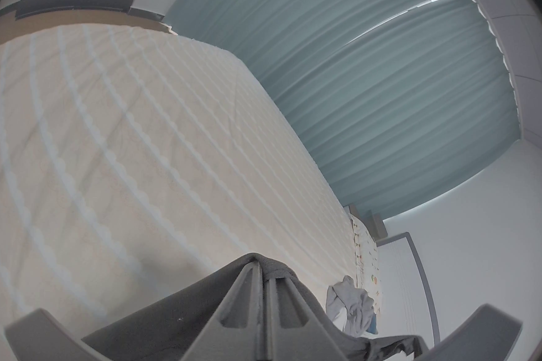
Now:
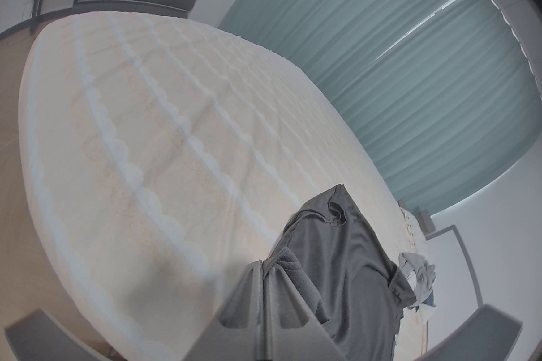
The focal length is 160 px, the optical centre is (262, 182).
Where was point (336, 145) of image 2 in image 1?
[238, 164]
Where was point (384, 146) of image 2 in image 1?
[335, 149]
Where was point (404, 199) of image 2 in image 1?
[354, 203]
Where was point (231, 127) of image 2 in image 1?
[14, 201]
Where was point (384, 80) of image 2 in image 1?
[340, 77]
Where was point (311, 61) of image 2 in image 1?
[260, 52]
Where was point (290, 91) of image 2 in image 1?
[174, 93]
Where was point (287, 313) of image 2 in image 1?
on the gripper
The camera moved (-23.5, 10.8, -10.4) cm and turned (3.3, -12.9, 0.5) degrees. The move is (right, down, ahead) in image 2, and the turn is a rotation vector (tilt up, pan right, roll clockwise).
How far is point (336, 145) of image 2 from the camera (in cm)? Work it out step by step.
Same point in image 1: (238, 164)
Lens distortion: too large to triangulate
Depth by eye ≈ 53.8 cm
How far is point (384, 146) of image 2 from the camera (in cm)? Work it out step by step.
Same point in image 1: (335, 149)
Lens distortion: too large to triangulate
Depth by eye ≈ 128.4 cm
